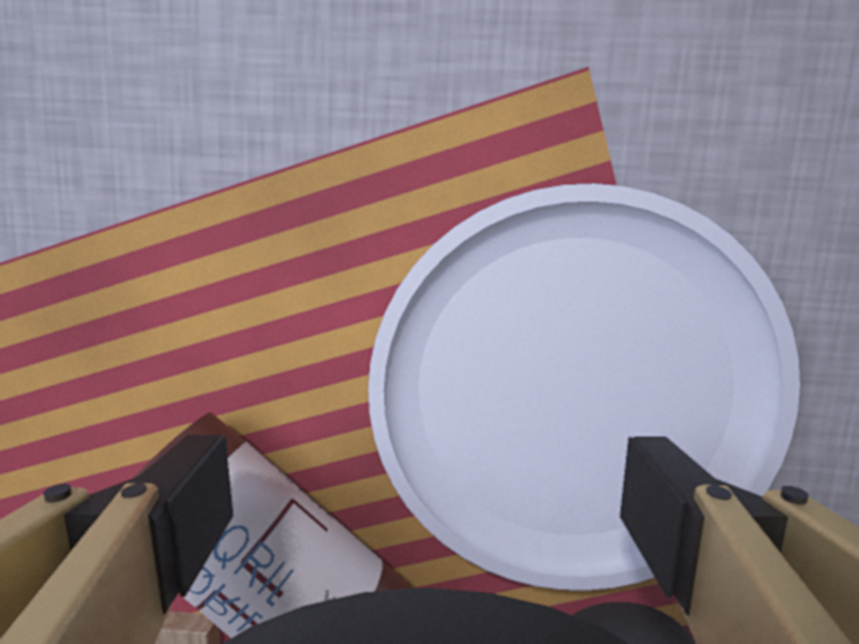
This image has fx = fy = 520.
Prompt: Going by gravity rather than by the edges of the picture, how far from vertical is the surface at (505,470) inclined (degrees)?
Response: 90°

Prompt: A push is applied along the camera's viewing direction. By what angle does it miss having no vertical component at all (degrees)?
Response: 79°

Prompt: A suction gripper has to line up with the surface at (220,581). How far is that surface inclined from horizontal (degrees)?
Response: 7°

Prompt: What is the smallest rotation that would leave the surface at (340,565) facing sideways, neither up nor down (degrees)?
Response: 20°

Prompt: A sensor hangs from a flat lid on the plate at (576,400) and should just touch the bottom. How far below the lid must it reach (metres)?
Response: 0.007 metres

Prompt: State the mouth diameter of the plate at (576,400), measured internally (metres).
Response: 0.121 metres

